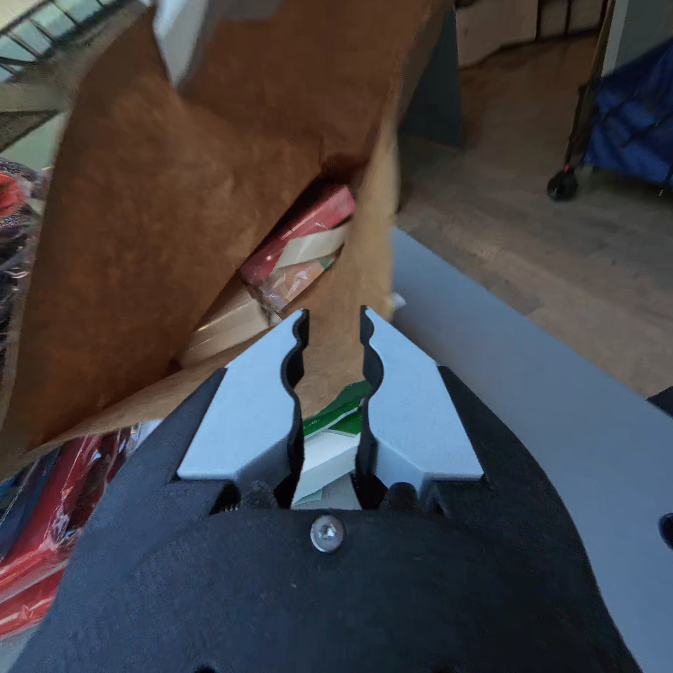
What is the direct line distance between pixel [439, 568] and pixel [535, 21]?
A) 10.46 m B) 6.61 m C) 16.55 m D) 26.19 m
B) 6.61 m
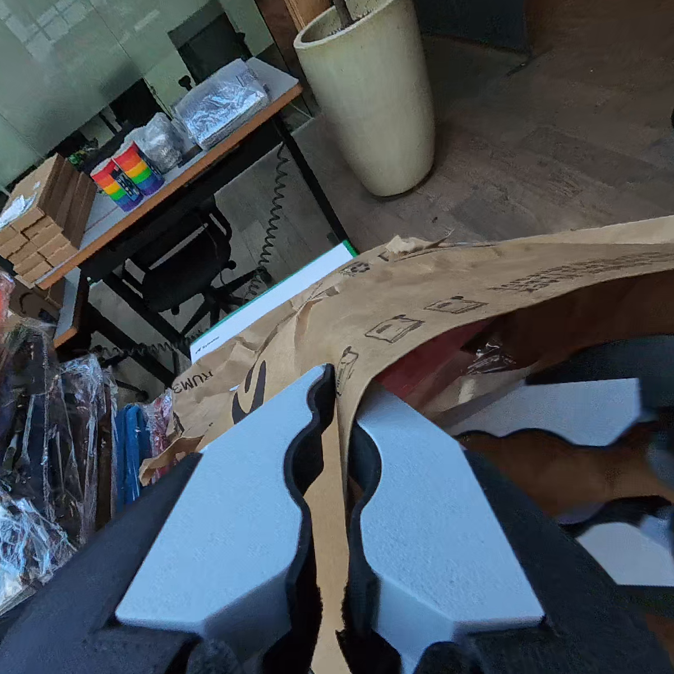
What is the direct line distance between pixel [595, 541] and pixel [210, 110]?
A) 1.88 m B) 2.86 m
A) 1.88 m
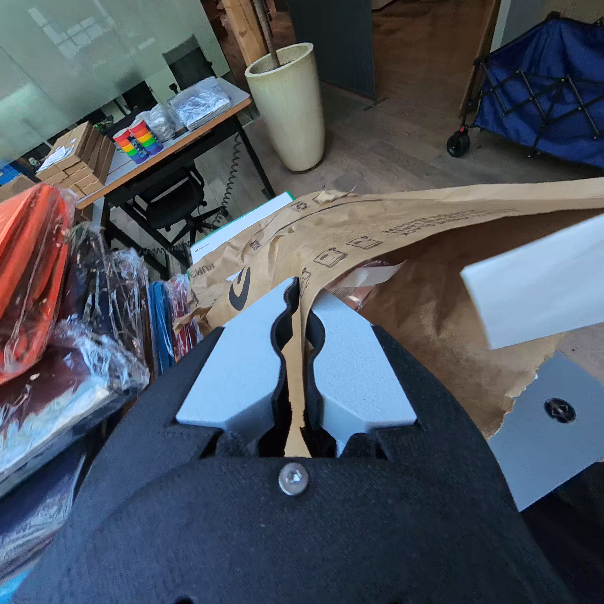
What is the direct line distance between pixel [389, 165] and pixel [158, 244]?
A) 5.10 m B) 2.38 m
B) 2.38 m
